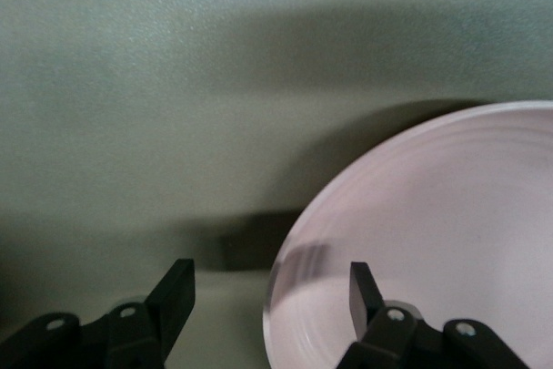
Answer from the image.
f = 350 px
* **tip-to-pink plate @ (459,211) offset:** right by 9 centimeters, up by 4 centimeters, back by 0 centimeters
